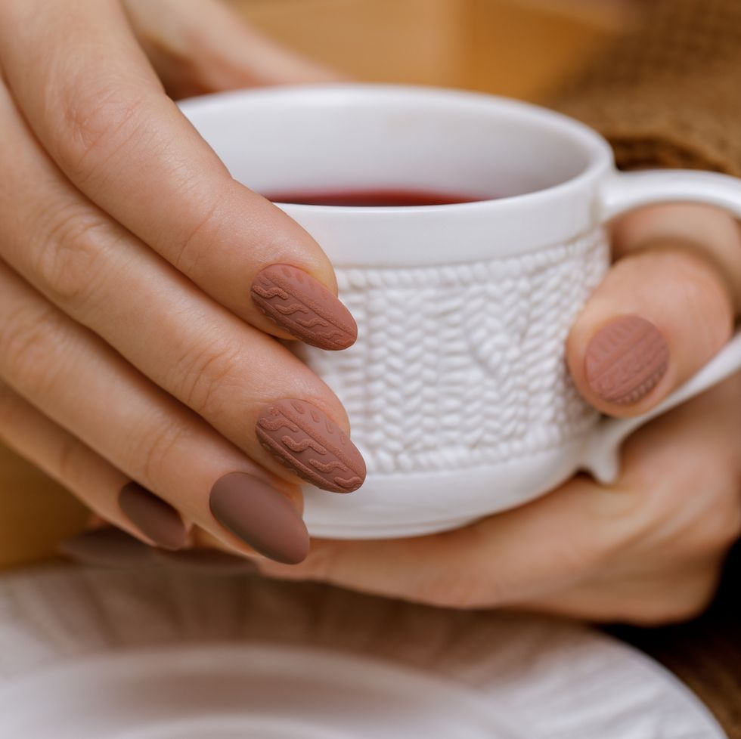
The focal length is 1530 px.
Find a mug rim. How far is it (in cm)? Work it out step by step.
Position in the image: (435, 221)
Edge pixels: (181, 109), (599, 215)
Size in the image = √((599 − 181)² + (215 − 109)²) = 431 px
Actual size ≈ 8.0 cm
Depth = focal length × actual size ÷ size in the image = 1530 × 8.0 ÷ 431 = 28.4 cm
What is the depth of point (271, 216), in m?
0.272
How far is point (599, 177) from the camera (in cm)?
30.1
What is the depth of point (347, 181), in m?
0.364
